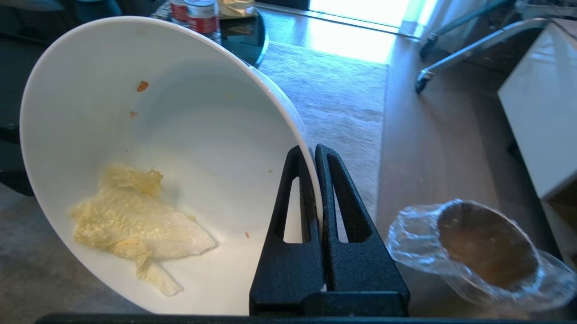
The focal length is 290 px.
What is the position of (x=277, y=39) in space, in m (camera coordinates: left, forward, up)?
(0.074, 1.681, 0.717)

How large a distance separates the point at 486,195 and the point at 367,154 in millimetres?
451

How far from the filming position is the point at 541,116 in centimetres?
103.5

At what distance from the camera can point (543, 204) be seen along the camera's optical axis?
97.6cm

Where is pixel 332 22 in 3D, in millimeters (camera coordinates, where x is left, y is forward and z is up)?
(-274, 1871, 912)

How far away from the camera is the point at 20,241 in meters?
0.793

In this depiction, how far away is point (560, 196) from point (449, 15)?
3.723 ft

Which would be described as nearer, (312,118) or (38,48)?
(38,48)

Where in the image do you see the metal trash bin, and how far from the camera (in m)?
[487, 251], 0.657 m

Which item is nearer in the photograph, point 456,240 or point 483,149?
point 456,240

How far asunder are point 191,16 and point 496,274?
33.92 inches

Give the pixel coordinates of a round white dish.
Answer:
[180,149]

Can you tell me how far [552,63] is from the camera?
3.309 feet

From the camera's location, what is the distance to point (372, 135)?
3.971ft

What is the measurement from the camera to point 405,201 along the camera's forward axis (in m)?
0.992

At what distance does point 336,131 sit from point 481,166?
1.934 ft

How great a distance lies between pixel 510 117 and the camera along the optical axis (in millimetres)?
1210

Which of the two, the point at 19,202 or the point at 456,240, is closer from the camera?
the point at 456,240

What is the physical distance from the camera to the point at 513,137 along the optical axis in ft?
4.025
